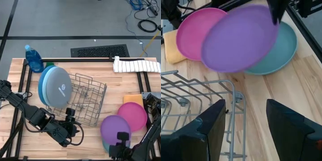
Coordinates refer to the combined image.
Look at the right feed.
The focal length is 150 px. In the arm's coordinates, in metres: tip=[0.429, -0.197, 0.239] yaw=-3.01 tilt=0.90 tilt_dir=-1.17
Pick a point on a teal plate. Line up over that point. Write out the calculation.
Teal plate: pixel (277, 49)
Going straight down, the gripper lands at: (274, 142)
Offset right in the picture ≈ 0.041 m
Offset up in the picture ≈ 0.236 m
Picture right, in the arm's axes = (cos(yaw), sin(yaw)) = (cos(-3.01), sin(-3.01)) = (-0.991, -0.131)
Picture up, in the arm's axes = (-sin(yaw), cos(yaw)) = (0.131, -0.991)
Move = offset right * picture right + offset up * picture up = 0.041 * (-0.991, -0.131) + 0.236 * (0.131, -0.991) = (-0.010, -0.239) m
Goal = tip + move = (0.429, -0.197) + (-0.010, -0.239) = (0.419, -0.436) m
Distance to move = sqrt((-0.010)^2 + (-0.239)^2) = 0.239 m
Already lined up (within 0.02 m)? 0.239 >= 0.02, so no
